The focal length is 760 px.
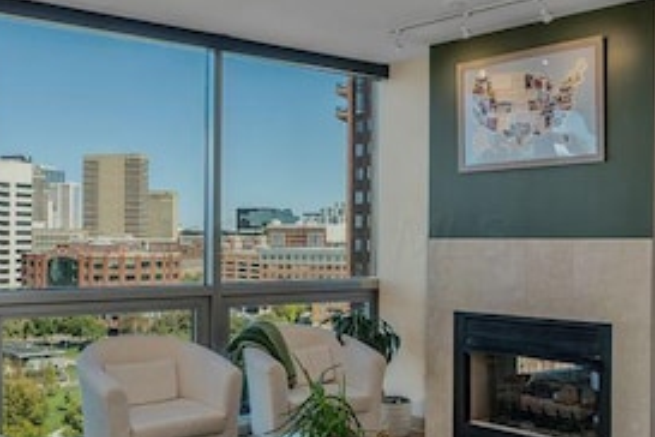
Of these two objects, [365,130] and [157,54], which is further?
[365,130]

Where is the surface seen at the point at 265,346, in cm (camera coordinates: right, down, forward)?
(-34, 71, 418)

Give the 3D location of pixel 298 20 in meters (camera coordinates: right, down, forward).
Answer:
(-0.15, -1.11, 4.31)

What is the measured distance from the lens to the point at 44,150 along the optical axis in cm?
415

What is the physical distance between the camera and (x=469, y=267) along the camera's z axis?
4619 mm

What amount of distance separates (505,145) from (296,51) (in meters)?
1.51

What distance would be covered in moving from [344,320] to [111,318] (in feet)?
4.51

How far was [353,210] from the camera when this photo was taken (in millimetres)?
5425

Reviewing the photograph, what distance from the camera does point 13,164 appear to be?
4.04 meters

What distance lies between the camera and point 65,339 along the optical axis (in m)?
4.17

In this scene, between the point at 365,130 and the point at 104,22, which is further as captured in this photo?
the point at 365,130

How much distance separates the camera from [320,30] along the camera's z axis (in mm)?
4508

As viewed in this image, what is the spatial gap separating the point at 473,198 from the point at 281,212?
127cm

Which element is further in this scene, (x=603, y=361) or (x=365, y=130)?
(x=365, y=130)

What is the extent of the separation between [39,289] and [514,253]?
263 cm

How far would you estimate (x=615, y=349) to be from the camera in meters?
3.84

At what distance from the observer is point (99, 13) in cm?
420

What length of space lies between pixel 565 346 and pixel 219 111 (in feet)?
8.08

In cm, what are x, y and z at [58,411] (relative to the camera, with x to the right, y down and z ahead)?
(-144, 104, 415)

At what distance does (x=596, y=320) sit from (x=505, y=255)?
2.25 ft

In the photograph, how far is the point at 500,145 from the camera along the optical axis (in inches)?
176
